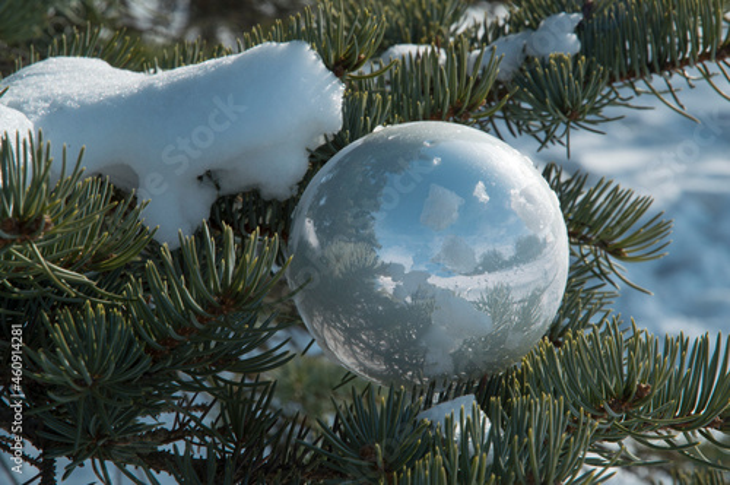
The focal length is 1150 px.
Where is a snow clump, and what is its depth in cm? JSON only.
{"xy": [533, 44], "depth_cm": 39.4}
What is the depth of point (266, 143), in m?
0.33
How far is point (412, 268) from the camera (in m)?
0.30
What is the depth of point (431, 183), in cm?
30.9
